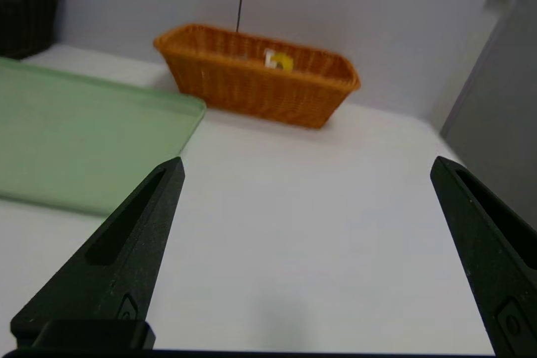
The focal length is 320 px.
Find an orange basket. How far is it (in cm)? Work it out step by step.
Location: (222, 86)
Endpoints: (162, 55), (346, 96)
Apparent span = sqrt((346 - 162)^2 + (96 - 55)^2) = 189 px
True span: about 25.1 cm
Depth = focal length * true span / apparent span = 320 * 25.1 / 189 = 42.5 cm
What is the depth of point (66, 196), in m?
0.282
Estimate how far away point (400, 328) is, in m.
0.244
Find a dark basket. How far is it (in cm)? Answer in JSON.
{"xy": [5, 26], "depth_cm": 45.3}
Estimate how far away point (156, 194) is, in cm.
9.5
